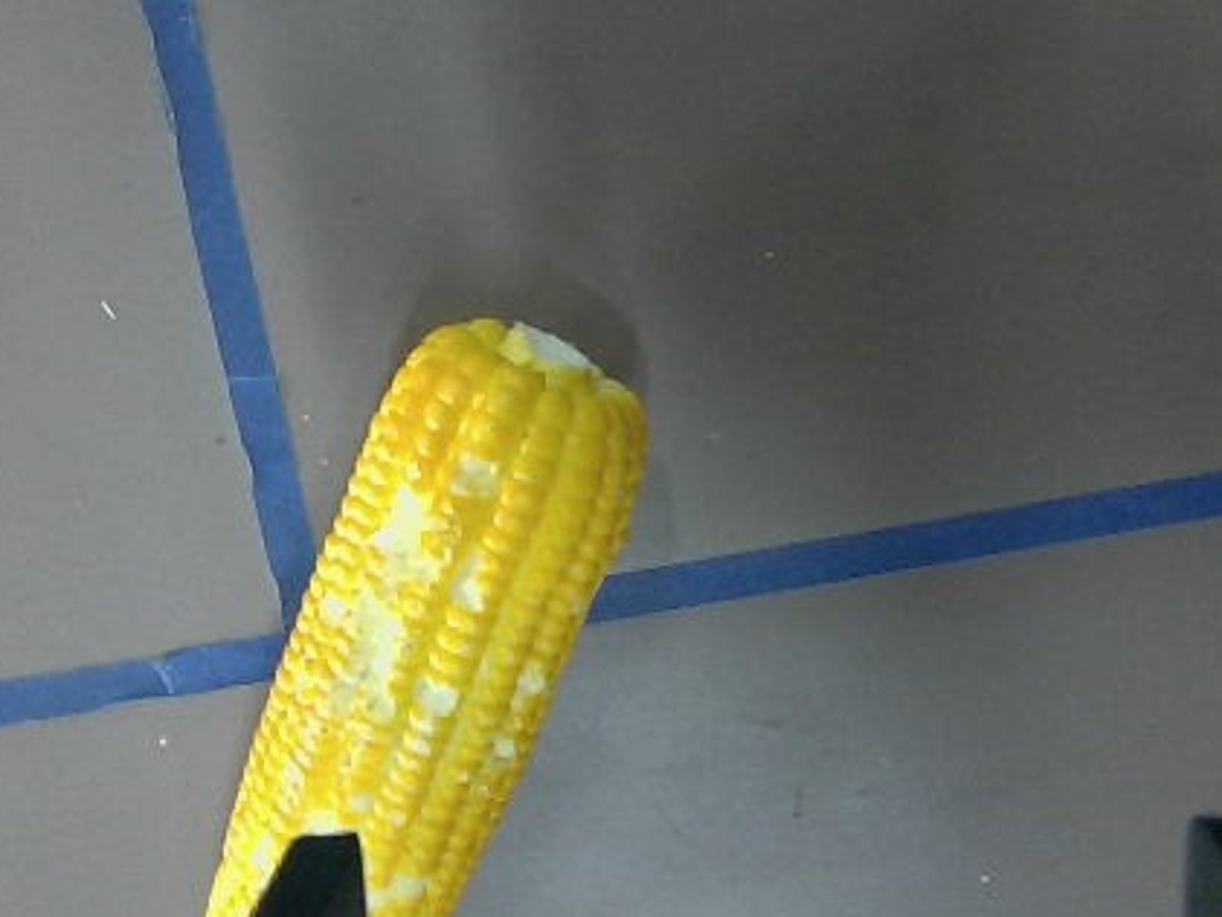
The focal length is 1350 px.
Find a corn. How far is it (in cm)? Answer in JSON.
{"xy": [474, 541], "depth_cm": 23.1}
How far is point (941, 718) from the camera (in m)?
0.295
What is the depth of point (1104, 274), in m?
0.279
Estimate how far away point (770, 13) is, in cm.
26.6
